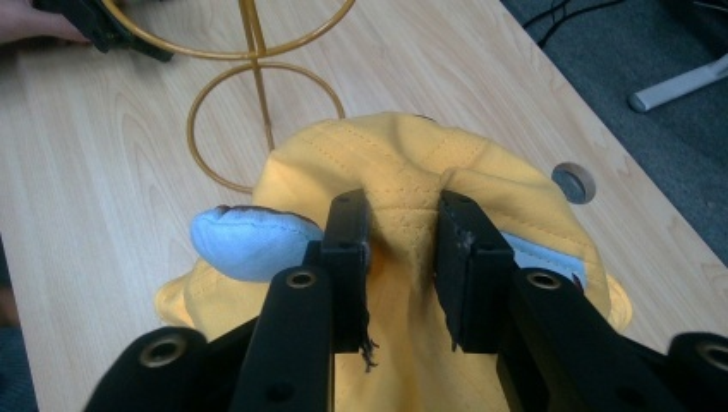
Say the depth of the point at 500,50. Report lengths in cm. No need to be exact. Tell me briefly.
Looks like 46 centimetres.

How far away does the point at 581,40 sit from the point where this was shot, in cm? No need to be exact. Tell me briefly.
Around 133 centimetres.

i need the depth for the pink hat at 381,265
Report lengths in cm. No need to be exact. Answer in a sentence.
I can't answer that: there isn't a pink hat in the photo.

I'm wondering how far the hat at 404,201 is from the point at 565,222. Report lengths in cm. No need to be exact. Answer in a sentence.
I'd say 5 centimetres.

